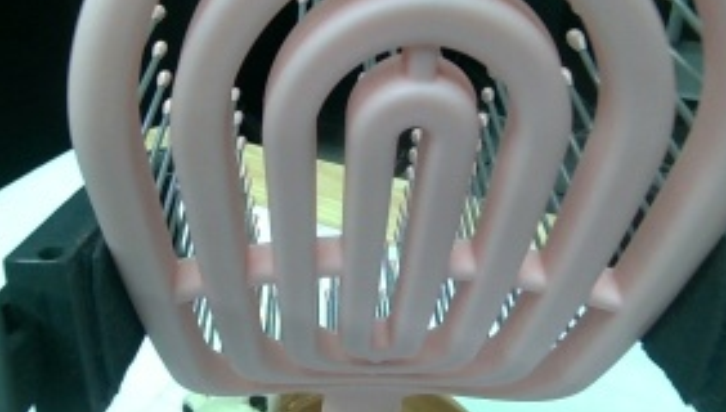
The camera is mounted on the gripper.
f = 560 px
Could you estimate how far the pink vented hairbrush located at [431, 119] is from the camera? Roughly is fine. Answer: The distance between the lens and the pink vented hairbrush located at [431, 119] is 62 mm.
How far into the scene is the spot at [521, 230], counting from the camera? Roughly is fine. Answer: The spot at [521, 230] has a depth from the camera of 72 mm.
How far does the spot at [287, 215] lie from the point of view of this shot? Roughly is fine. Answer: The depth at the spot at [287, 215] is 70 mm.
